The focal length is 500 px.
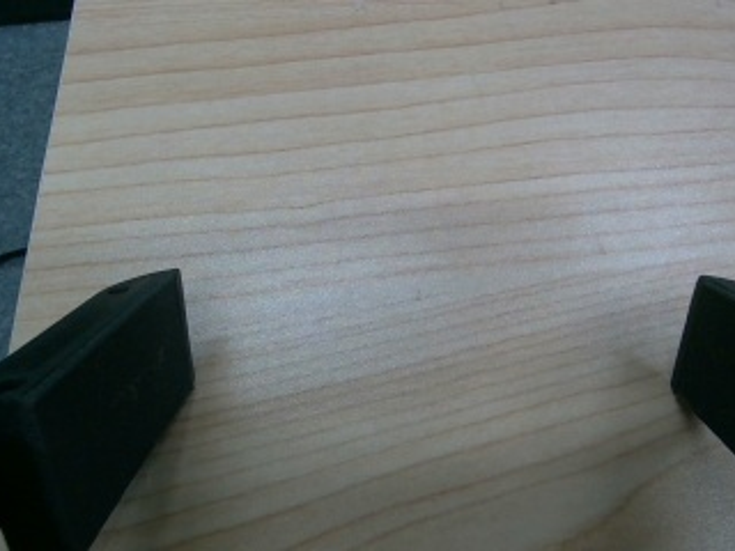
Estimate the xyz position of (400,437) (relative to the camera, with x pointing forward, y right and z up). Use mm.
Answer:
(95, 6, -31)

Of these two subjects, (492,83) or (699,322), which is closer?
(699,322)

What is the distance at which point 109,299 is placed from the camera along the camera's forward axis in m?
0.074

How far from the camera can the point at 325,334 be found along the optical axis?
0.342ft

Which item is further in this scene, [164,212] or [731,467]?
[164,212]

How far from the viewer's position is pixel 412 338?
0.103m

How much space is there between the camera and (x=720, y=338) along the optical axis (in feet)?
0.244

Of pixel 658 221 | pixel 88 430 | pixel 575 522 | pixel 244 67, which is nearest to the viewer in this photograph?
pixel 88 430

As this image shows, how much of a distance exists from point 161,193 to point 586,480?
0.111m

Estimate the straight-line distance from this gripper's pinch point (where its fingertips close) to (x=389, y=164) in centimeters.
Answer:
3.7

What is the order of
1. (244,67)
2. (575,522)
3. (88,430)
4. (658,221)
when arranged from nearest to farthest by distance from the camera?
(88,430) < (575,522) < (658,221) < (244,67)

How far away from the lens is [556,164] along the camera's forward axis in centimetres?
11.9

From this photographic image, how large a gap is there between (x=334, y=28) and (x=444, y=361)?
0.100m

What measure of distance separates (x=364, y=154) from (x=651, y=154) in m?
0.070

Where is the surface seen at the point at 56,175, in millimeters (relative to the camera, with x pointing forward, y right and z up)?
(125, -77, 25)

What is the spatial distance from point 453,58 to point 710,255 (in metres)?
0.081

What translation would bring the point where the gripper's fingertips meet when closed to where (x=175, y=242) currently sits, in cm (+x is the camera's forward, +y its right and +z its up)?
(0.2, -5.8, 1.5)

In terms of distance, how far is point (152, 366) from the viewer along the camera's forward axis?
74mm

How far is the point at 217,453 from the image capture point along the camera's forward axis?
9.6 cm

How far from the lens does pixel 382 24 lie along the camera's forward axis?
14.2 cm

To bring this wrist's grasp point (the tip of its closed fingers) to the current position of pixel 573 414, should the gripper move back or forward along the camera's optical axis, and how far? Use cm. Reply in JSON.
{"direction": "back", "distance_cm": 1.8}

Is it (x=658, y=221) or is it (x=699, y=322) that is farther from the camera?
(x=658, y=221)

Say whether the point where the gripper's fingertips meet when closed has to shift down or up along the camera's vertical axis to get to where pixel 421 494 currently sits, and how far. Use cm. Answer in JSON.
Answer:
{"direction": "down", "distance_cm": 3.3}

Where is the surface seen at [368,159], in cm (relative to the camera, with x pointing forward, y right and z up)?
(12.2, 0.0, 2.8)

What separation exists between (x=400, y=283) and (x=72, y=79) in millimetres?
109

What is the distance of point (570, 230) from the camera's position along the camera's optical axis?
0.365 feet

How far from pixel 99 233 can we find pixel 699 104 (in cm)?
15.2
